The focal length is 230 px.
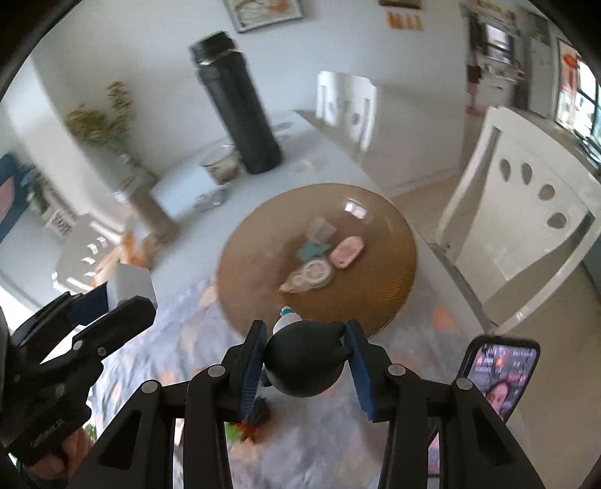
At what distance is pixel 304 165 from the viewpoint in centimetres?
52.1

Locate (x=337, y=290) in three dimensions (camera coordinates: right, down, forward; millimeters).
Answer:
(49, 34, 328)

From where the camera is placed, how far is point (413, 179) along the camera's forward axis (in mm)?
1360

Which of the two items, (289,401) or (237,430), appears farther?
(289,401)

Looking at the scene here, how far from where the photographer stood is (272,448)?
0.741ft

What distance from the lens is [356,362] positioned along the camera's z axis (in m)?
0.088

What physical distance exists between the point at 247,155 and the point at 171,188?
0.390m

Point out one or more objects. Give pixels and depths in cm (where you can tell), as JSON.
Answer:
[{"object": "correction-tape dispenser", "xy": [310, 276], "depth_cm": 33.5}, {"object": "phone", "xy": [499, 372]}, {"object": "small clear cup", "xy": [319, 231]}, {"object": "pink case", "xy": [347, 252], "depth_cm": 34.0}]

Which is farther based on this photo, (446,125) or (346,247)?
(446,125)

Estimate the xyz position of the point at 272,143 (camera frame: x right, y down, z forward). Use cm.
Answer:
(-7.5, -30.0, 50.4)

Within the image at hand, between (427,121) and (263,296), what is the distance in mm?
1385

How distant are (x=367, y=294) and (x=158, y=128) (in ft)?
3.148

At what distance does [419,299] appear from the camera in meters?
0.287

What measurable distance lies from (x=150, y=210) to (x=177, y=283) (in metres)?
0.186

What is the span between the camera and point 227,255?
12.94 inches

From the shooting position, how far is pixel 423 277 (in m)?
0.303

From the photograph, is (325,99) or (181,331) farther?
(325,99)

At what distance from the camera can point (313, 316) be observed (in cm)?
31.4
